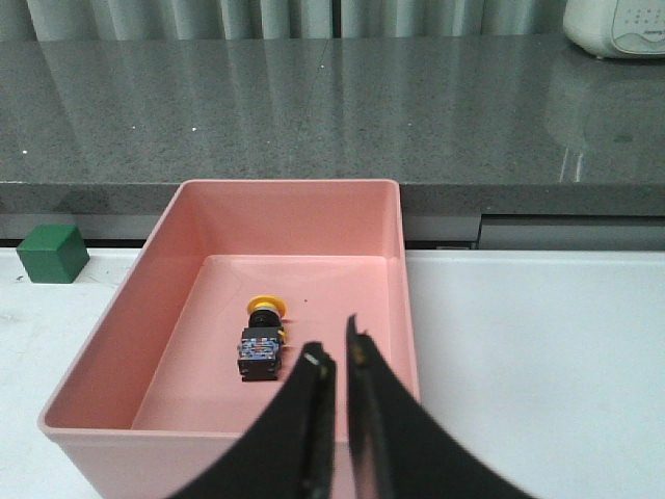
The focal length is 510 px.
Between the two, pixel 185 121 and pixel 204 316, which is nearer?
pixel 204 316

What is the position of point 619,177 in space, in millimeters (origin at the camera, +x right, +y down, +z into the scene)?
(321, -66, 569)

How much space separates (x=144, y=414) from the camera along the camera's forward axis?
438 millimetres

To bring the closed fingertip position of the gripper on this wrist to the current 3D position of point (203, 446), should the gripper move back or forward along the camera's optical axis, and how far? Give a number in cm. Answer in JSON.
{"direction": "forward", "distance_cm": 19.7}

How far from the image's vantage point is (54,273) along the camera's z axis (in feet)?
1.922

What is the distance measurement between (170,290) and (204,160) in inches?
7.38

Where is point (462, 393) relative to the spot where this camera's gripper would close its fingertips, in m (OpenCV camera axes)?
(0.114, 0.105, 0.335)

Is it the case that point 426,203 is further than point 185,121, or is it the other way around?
point 185,121

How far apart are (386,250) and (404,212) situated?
0.049 metres

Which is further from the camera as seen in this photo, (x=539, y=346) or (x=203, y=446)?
(x=539, y=346)

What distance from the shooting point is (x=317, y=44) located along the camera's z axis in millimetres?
1059

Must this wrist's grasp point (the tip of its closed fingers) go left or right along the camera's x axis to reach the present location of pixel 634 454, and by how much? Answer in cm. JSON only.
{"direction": "right", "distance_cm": 23.3}

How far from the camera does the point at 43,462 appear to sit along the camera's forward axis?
16.15 inches

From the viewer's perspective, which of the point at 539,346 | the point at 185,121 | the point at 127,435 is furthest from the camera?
the point at 185,121

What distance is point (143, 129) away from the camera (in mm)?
716

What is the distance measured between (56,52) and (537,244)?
0.993m

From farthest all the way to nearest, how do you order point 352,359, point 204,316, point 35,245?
point 35,245 > point 204,316 > point 352,359

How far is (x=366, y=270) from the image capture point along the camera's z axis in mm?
587

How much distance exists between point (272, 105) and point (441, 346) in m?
0.459

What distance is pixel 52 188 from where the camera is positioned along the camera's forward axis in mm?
598

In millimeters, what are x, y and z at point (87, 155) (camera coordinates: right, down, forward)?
(-305, -104, 651)

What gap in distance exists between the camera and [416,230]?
62.1cm

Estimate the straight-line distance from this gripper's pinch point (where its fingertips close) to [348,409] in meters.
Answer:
0.013

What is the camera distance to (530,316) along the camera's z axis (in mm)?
525

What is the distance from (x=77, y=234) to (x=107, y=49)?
2.012ft

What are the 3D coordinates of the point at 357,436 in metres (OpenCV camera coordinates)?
(0.005, 0.034, 0.089)

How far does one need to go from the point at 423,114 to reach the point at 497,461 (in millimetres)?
481
